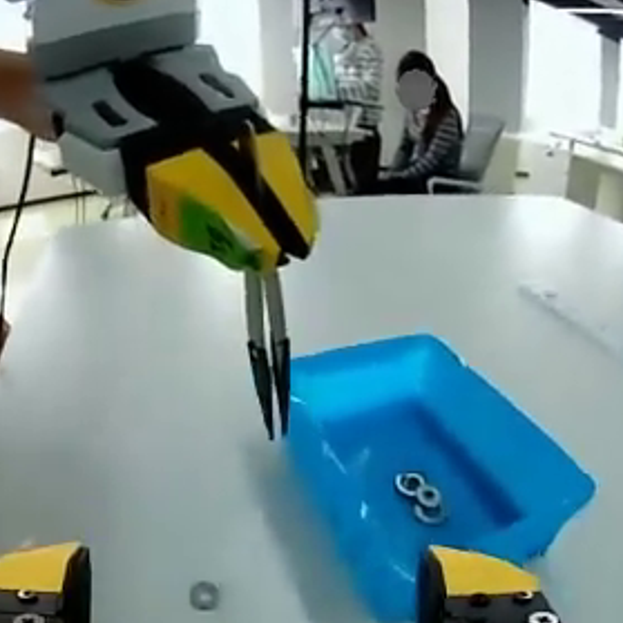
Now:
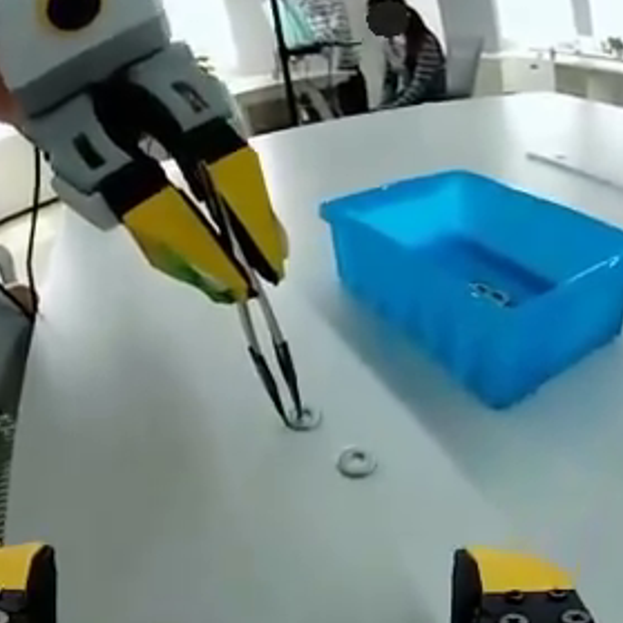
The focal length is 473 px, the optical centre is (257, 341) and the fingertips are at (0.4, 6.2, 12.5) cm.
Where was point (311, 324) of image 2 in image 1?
[236, 477]
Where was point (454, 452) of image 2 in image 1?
out of view
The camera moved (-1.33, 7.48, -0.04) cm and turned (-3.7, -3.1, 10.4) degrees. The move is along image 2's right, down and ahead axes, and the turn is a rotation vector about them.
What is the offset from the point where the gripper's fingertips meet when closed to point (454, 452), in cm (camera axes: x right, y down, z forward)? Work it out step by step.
In image 1: out of view, so can't triangulate
Depth by eye ≈ 17.5 cm
Right of the camera ≈ 7.9 cm
Down from the camera ≈ 4.4 cm
From the fingertips = (right, down, depth) − fingertips = (7.9, 4.4, 17.5) − (0.4, 6.2, 12.5) = (7.5, -1.8, 5.0) cm
Between the fingers? no
